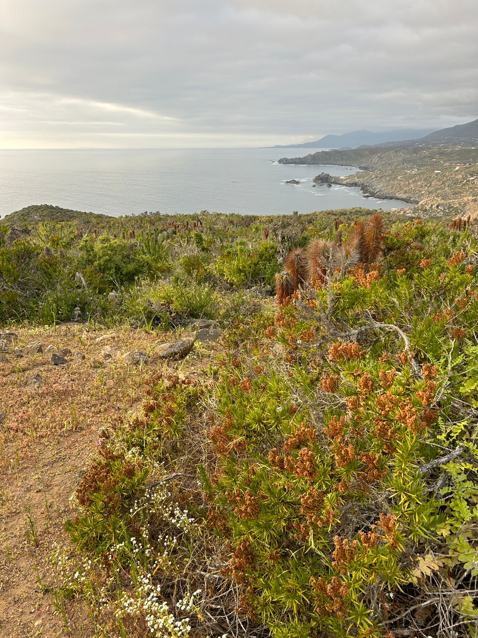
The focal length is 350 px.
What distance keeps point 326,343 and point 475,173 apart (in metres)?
71.9

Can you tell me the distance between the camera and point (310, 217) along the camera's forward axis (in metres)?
30.7

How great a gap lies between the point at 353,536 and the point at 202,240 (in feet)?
36.8

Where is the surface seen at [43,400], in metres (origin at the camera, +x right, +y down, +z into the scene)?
(-2.41, 1.01, 4.34)

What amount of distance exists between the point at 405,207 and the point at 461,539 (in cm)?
5703

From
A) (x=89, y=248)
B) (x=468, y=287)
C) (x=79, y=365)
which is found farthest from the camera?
(x=89, y=248)

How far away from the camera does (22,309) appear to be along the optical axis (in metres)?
7.36

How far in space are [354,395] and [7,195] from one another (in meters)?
75.0

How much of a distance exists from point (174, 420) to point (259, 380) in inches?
42.7

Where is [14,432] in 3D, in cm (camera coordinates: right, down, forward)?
(-245, 123, 384)

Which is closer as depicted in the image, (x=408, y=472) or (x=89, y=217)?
(x=408, y=472)

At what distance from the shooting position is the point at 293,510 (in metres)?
1.99

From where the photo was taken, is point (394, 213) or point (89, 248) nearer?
point (89, 248)

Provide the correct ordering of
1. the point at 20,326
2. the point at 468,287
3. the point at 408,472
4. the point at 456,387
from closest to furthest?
1. the point at 408,472
2. the point at 456,387
3. the point at 468,287
4. the point at 20,326

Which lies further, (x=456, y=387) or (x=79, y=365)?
(x=79, y=365)

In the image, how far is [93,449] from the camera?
3600 millimetres

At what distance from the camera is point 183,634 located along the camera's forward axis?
2066mm

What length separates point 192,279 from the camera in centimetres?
842

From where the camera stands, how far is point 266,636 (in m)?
2.04

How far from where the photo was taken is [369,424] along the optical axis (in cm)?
195

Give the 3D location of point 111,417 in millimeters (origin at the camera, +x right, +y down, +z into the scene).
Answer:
(-1476, 1140, 4070)

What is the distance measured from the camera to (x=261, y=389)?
2855 mm

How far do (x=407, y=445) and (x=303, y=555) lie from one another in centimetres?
99
